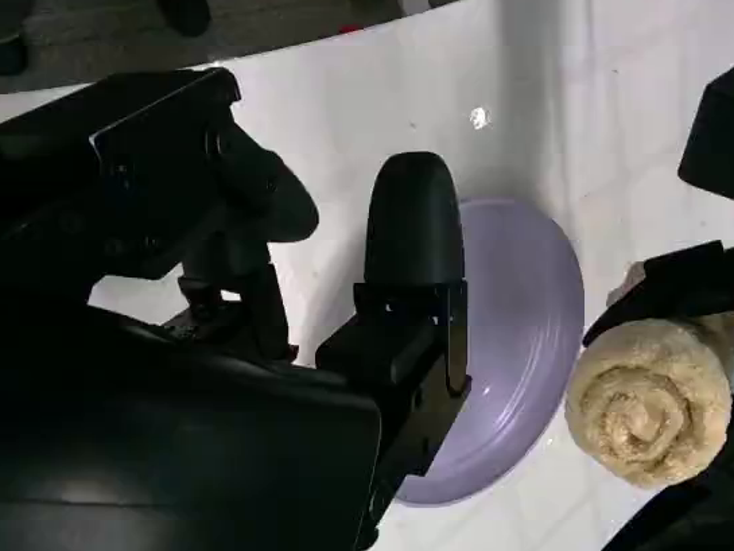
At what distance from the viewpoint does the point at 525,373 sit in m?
0.400

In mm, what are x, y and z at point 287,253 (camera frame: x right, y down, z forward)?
(-42, -11, 283)

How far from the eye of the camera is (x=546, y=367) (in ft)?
1.307

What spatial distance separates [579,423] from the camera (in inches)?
7.94

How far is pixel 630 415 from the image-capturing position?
18.9cm

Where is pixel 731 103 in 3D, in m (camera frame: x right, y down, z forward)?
(0.109, -0.051, 0.153)

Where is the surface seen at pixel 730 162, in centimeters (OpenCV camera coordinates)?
(11.5, -3.6, 16.3)

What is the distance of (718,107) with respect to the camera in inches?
6.17

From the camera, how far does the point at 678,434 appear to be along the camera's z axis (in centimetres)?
18.6

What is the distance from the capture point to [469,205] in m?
0.320

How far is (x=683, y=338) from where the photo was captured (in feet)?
0.629

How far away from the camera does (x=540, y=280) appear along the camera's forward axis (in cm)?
38.0
